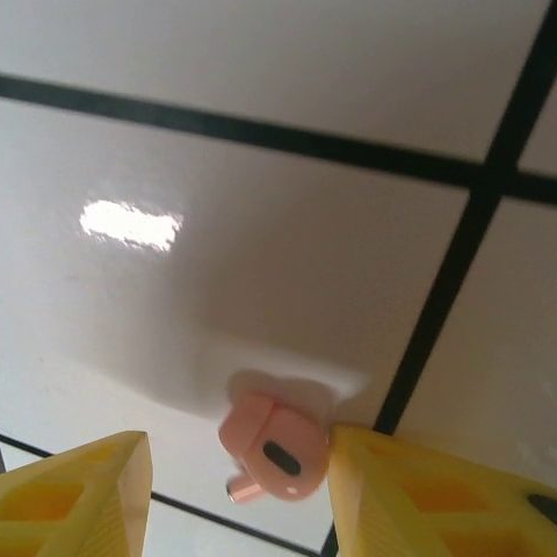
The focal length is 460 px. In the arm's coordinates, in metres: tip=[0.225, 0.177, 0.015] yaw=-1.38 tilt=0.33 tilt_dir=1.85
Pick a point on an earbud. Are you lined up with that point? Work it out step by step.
Earbud: pixel (273, 453)
Going straight down, the gripper lands at: (237, 452)
Error right in the image ~ 0.008 m
Error up in the image ~ 0.003 m
Image right, in the arm's axes = (cos(yaw), sin(yaw)) = (cos(-1.38), sin(-1.38)) = (0.190, -0.982)
Image up, in the arm's axes = (-sin(yaw), cos(yaw)) = (0.982, 0.190)
Move = error right * image right + error up * image up = 0.008 * (0.190, -0.982) + 0.003 * (0.982, 0.190) = (0.004, -0.007) m
Goal = tip + move = (0.225, 0.177) + (0.004, -0.007) = (0.229, 0.170) m
Distance to move = sqrt(0.004**2 + (-0.007)**2) = 0.008 m
Lined up (within 0.02 m)? 0.008 < 0.02, so yes
